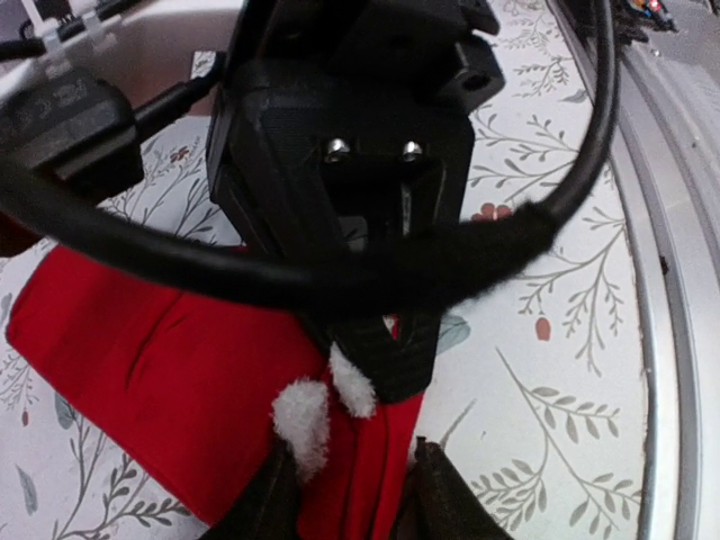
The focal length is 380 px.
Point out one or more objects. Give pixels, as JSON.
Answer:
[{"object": "thick black cable", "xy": [338, 281]}]

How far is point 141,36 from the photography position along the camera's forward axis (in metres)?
0.073

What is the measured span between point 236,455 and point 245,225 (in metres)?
0.068

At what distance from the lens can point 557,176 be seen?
153 millimetres

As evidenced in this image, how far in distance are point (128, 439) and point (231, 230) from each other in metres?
0.098

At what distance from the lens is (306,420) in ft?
0.311

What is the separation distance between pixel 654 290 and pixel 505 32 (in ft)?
0.801

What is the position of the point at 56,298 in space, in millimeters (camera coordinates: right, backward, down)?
(-142, -143, 16)

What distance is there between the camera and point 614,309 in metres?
0.112

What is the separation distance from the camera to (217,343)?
0.123 meters

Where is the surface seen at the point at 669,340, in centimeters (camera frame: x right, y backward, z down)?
(10.8, -10.0, 2.6)

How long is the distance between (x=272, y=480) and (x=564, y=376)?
89 mm

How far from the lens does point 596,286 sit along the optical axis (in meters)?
0.118

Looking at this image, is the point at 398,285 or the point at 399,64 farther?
the point at 399,64

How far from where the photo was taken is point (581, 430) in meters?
0.093

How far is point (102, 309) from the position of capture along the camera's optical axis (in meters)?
0.137

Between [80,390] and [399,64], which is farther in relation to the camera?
[80,390]

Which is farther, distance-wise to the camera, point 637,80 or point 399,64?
point 637,80
